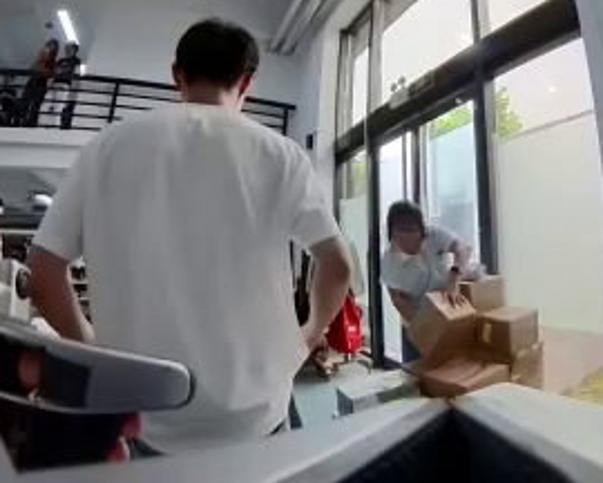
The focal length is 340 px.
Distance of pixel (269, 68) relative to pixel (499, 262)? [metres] approx. 5.11 m
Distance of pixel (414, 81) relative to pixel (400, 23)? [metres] approx. 1.25 m
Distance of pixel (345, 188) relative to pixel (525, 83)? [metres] approx. 2.83 m
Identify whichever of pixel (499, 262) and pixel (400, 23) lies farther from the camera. pixel (400, 23)
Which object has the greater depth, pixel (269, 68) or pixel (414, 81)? pixel (269, 68)
